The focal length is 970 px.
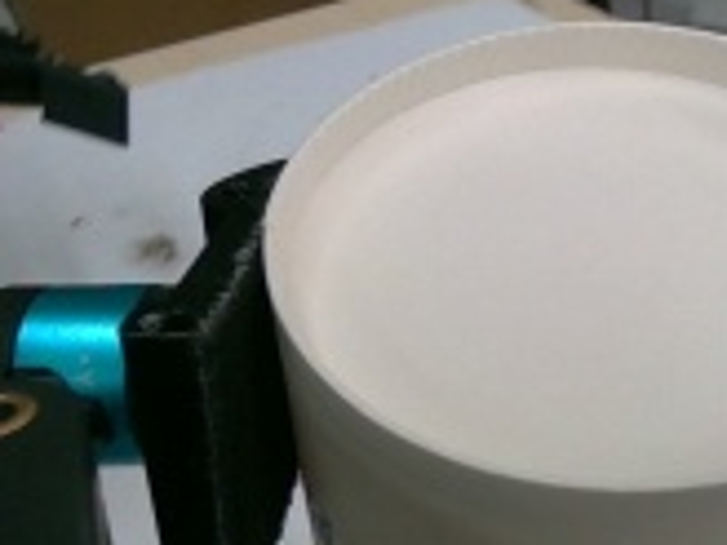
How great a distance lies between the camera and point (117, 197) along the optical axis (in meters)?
0.536

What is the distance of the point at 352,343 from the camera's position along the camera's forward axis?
0.241ft

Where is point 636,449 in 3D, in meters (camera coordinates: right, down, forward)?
(0.019, 0.012, 0.065)

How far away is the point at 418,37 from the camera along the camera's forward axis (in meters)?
0.682

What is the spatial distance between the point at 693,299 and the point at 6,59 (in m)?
0.365

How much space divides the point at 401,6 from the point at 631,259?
2.233ft

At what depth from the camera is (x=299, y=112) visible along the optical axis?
60.0 cm

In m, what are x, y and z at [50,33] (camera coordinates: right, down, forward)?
(-0.584, -0.457, 1.950)

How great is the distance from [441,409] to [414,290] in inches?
0.44

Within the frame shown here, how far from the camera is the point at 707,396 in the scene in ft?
0.219

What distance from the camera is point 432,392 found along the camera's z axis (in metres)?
0.070

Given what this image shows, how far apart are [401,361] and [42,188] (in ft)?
1.671

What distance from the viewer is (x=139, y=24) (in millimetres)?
1999

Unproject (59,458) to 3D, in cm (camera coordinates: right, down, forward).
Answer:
(-2.0, 1.2, 6.8)

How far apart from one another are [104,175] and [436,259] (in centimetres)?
50.2

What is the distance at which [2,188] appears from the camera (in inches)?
21.69

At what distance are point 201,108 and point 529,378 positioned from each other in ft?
1.852

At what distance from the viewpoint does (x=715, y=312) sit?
0.235 ft

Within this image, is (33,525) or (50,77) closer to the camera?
(33,525)
